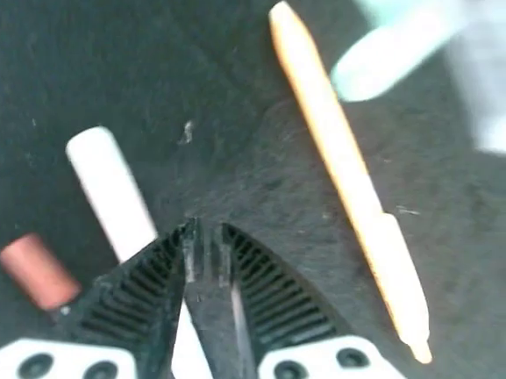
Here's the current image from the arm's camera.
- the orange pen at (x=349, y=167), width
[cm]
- 1.5 cm
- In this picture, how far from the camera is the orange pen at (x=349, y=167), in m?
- 0.158 m
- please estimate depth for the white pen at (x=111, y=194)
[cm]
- 15.2 cm
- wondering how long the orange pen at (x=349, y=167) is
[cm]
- 16.2 cm
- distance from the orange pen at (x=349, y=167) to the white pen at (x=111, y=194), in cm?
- 9.4 cm
